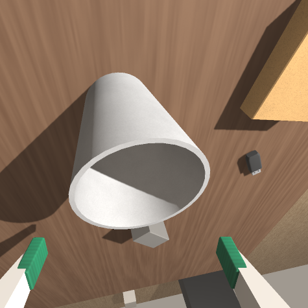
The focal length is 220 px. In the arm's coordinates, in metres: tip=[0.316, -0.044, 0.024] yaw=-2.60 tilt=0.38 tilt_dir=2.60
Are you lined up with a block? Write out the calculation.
Block: pixel (150, 234)
Spot straight below the gripper: (107, 118)
Gap right in the picture ~ 0.043 m
Gap up in the picture ~ -0.177 m
Picture right, in the arm's axes = (cos(yaw), sin(yaw)) = (cos(-2.60), sin(-2.60)) = (-0.857, -0.516)
Picture up, in the arm's axes = (-sin(yaw), cos(yaw)) = (0.516, -0.857)
Move = gap right * picture right + gap up * picture up = 0.043 * (-0.857, -0.516) + (-0.177) * (0.516, -0.857) = (-0.128, 0.130) m
Goal = tip + move = (0.316, -0.044) + (-0.128, 0.130) = (0.188, 0.086) m
Length of the move = sqrt((-0.128)**2 + 0.130**2) = 0.182 m
Lined up (within 0.02 m)? 0.182 >= 0.02, so no
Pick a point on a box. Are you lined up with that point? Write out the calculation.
Box: pixel (298, 67)
Spot straight below the gripper: (107, 118)
Gap right in the picture ~ 0.163 m
Gap up in the picture ~ 0.043 m
Picture right, in the arm's axes = (cos(yaw), sin(yaw)) = (cos(-2.60), sin(-2.60)) = (-0.857, -0.516)
Picture up, in the arm's axes = (-sin(yaw), cos(yaw)) = (0.516, -0.857)
Move = gap right * picture right + gap up * picture up = 0.163 * (-0.857, -0.516) + 0.043 * (0.516, -0.857) = (-0.118, -0.121) m
Goal = tip + move = (0.316, -0.044) + (-0.118, -0.121) = (0.198, -0.165) m
Length of the move = sqrt((-0.118)**2 + (-0.121)**2) = 0.169 m
Lined up (within 0.02 m)? 0.169 >= 0.02, so no
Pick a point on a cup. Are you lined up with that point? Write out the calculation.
Cup: pixel (135, 170)
Spot straight below the gripper: (107, 118)
Gap right in the picture ~ 0.016 m
Gap up in the picture ~ -0.019 m
Picture right, in the arm's axes = (cos(yaw), sin(yaw)) = (cos(-2.60), sin(-2.60)) = (-0.857, -0.516)
Picture up, in the arm's axes = (-sin(yaw), cos(yaw)) = (0.516, -0.857)
Move = gap right * picture right + gap up * picture up = 0.016 * (-0.857, -0.516) + (-0.019) * (0.516, -0.857) = (-0.024, 0.008) m
Goal = tip + move = (0.316, -0.044) + (-0.024, 0.008) = (0.292, -0.036) m
Length of the move = sqrt((-0.024)**2 + 0.008**2) = 0.025 m
Lined up (within 0.02 m)? 0.025 >= 0.02, so no
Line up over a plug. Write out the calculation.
Plug: pixel (254, 162)
Spot straight below the gripper: (107, 118)
Gap right in the picture ~ 0.187 m
Gap up in the picture ~ -0.090 m
Picture right, in the arm's axes = (cos(yaw), sin(yaw)) = (cos(-2.60), sin(-2.60)) = (-0.857, -0.516)
Picture up, in the arm's axes = (-sin(yaw), cos(yaw)) = (0.516, -0.857)
Move = gap right * picture right + gap up * picture up = 0.187 * (-0.857, -0.516) + (-0.090) * (0.516, -0.857) = (-0.207, -0.019) m
Goal = tip + move = (0.316, -0.044) + (-0.207, -0.019) = (0.109, -0.063) m
Length of the move = sqrt((-0.207)**2 + (-0.019)**2) = 0.208 m
Lined up to begin with (within 0.02 m)? 0.208 >= 0.02, so no
